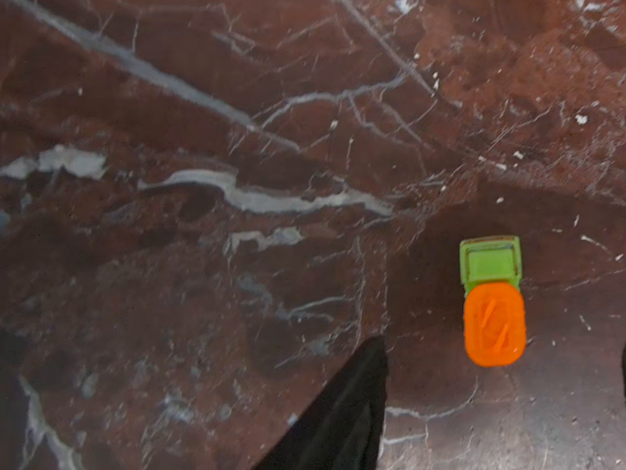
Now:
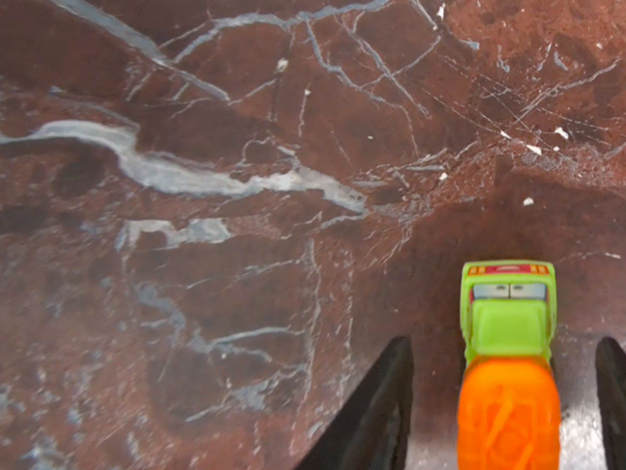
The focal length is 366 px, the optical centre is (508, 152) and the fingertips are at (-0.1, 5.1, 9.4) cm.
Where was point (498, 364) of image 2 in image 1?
[485, 284]
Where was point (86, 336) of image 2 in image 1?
[203, 315]
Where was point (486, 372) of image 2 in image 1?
[478, 289]
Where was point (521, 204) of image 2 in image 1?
[495, 202]
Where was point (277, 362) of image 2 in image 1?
[337, 321]
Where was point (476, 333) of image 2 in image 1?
[471, 271]
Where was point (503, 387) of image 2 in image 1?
[489, 294]
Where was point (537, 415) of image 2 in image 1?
[510, 307]
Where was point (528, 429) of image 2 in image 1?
[505, 315]
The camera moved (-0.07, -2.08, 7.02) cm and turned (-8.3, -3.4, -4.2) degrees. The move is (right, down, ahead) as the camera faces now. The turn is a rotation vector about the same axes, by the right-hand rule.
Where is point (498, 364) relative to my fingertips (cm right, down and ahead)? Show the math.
In image 1: (485, 284)
Lens distortion: small
Without the rotation = (485, 284) rotated by (8.3, 3.4, 4.2) degrees = (500, 225)
Parallax in y = 225 − 364 = -139 px
Pixels from centre = 225 − 152 = 73 px
Depth = (focal length × move down − pixels from centre × move ahead) ÷ parallax = (366 × (-2.08) − 73 × 7.02) ÷ (-139) = (-761.28 − 512.46) ÷ (-139) = -1273.74 ÷ (-139) = 9.2 cm
Right of the camera ≈ -0.3 cm
Down from the camera ≈ 5.0 cm
Offset = (right, down, depth) − fingertips = (-0.3, 5.0, 9.2) − (-0.1, 5.1, 9.4) = (-0.2, -0.1, -0.2) cm
Is that point where the fingertips would close? yes
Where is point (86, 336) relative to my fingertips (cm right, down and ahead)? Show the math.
In image 1: (203, 315)
Lens distortion: small
Without the rotation = (203, 315) rotated by (8.3, 3.4, 4.2) degrees = (243, 230)
Parallax in x = 243 − 86 = 157 px
Pixels from centre = 243 − 508 = -265 px
Depth = (focal length × move right − pixels from centre × move ahead) ÷ parallax = (366 × (-0.07) − (-265) × 7.02) ÷ 157 = (-25.62 − (-1860.3)) ÷ 157 = 1834.68 ÷ 157 = 11.7 cm
Right of the camera ≈ -13.5 cm
Down from the camera ≈ 5.5 cm
Offset = (right, down, depth) − fingertips = (-13.5, 5.5, 11.7) − (-0.1, 5.1, 9.4) = (-13.4, 0.4, 2.3) cm
Is that point where the fingertips would close? no
